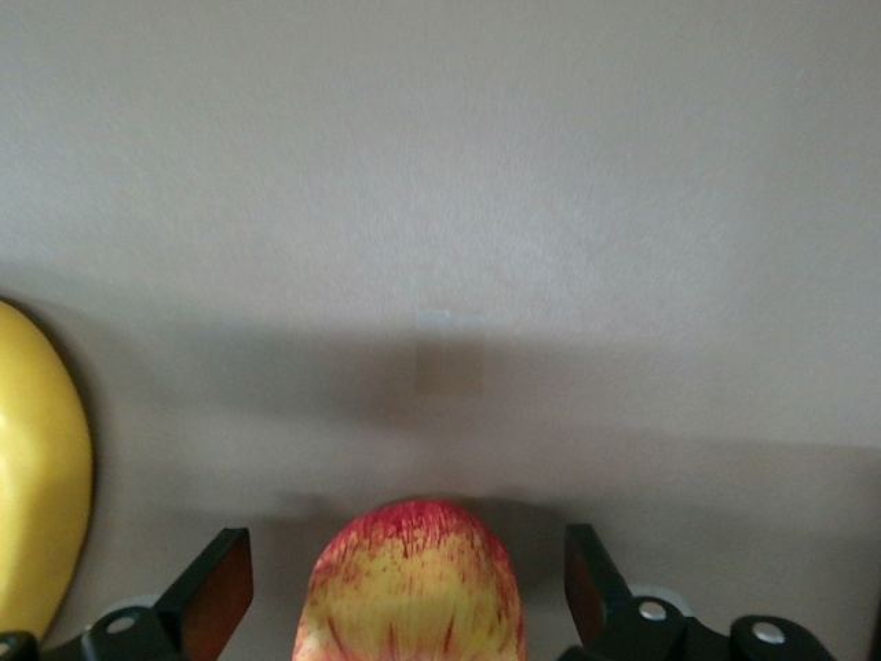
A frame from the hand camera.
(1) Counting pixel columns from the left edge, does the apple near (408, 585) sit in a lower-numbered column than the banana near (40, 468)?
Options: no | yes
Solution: no
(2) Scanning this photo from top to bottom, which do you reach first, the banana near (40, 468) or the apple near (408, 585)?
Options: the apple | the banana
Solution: the banana
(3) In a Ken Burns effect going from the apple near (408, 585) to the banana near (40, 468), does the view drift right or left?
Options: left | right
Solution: left
